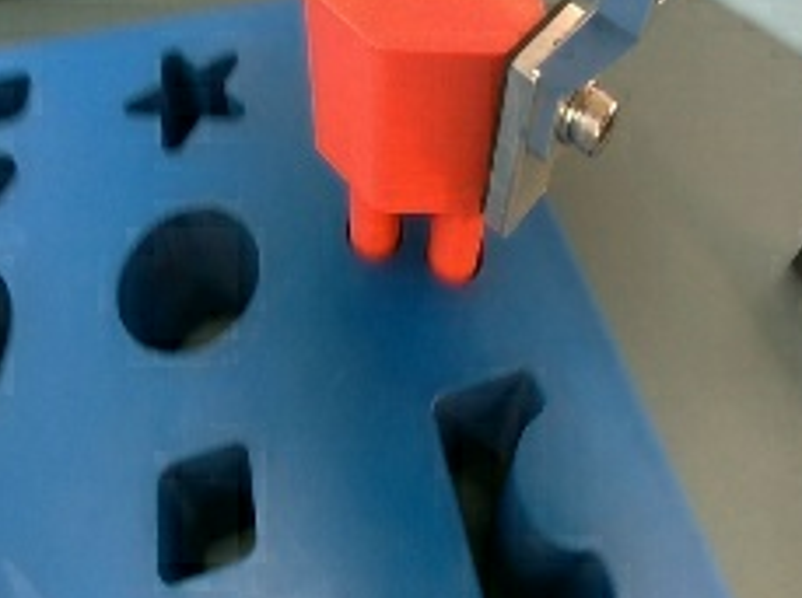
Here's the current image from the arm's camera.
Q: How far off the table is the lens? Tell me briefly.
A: It's 18.6 cm up.
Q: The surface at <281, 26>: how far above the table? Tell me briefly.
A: It's 4.9 cm up.
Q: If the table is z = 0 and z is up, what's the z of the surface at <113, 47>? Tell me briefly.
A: It's 4.9 cm up.
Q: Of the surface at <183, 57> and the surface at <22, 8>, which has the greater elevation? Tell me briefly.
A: The surface at <183, 57> is higher.
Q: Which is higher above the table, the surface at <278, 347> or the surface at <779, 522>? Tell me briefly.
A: It's the surface at <278, 347>.
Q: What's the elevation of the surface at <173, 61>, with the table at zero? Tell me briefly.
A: Its height is 4.6 cm.
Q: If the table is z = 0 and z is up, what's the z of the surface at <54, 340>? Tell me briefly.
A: It's 4.9 cm up.
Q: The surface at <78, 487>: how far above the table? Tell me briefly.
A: Its height is 4.9 cm.
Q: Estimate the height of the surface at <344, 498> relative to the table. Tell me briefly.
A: It's 4.9 cm up.
